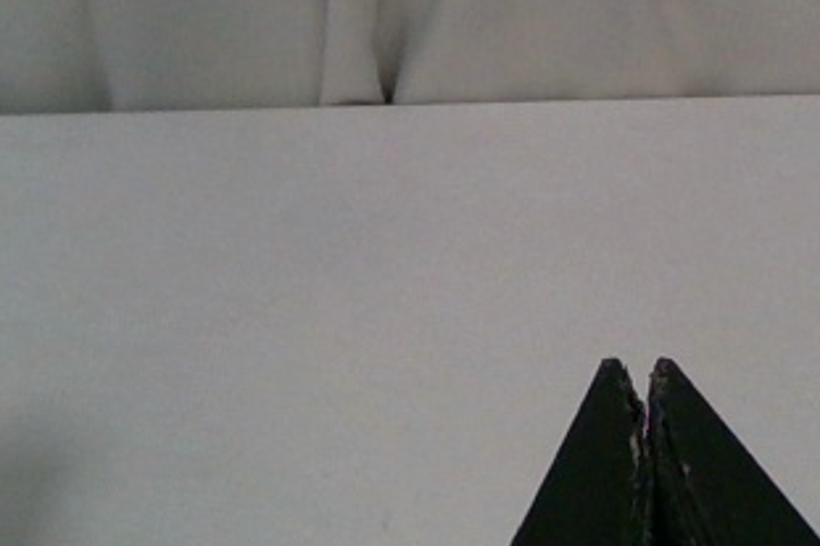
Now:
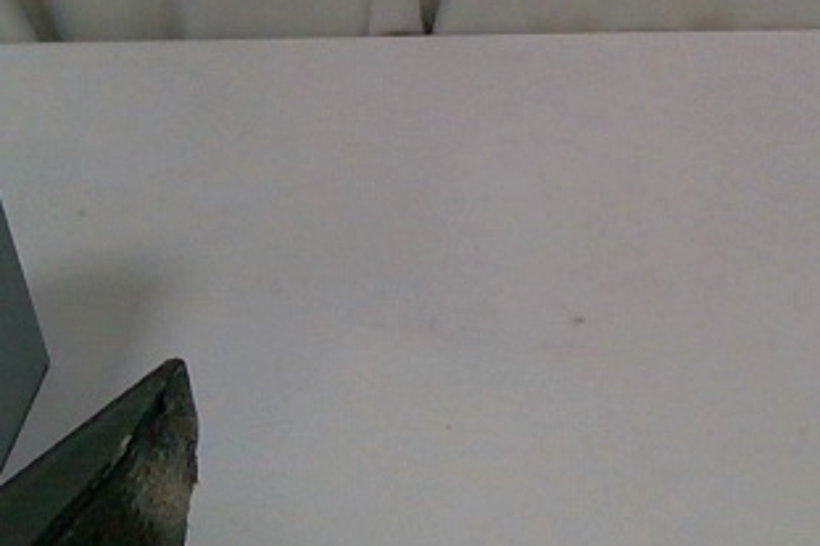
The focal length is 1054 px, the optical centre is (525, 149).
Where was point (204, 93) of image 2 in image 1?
[129, 185]
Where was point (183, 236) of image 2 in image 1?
[93, 391]
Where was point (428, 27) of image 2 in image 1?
[388, 96]
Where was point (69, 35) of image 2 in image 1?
out of view
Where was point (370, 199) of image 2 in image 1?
[316, 335]
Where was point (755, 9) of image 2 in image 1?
[754, 73]
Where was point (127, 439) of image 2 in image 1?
on the gripper
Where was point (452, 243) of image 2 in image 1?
[410, 398]
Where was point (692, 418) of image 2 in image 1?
out of view
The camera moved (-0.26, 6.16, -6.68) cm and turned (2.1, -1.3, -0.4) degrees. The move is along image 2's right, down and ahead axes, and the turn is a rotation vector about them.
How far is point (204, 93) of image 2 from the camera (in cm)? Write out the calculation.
Match in image 1: (129, 185)
Lens distortion: small
Without the rotation = (129, 185) rotated by (-2.1, 1.3, 0.4) degrees = (155, 221)
Parallax in y = 221 - 93 = 128 px
Pixels from centre = 221 - 149 = 72 px
Depth = (focal length * move down - pixels from centre * move ahead) / parallax = (1054 * 6.16 - 72 * (-6.68)) / 128 = (6492.64 - (-480.96)) / 128 = 6973.6 / 128 = 54.5 cm
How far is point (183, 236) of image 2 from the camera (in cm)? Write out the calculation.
Match in image 1: (93, 391)
Lens distortion: small
Without the rotation = (93, 391) rotated by (-2.1, 1.3, 0.4) degrees = (115, 427)
Parallax in y = 427 - 236 = 191 px
Pixels from centre = 427 - 149 = 278 px
Depth = (focal length * move down - pixels from centre * move ahead) / parallax = (1054 * 6.16 - 278 * (-6.68)) / 191 = (6492.64 - (-1857.04)) / 191 = 8349.68 / 191 = 43.7 cm
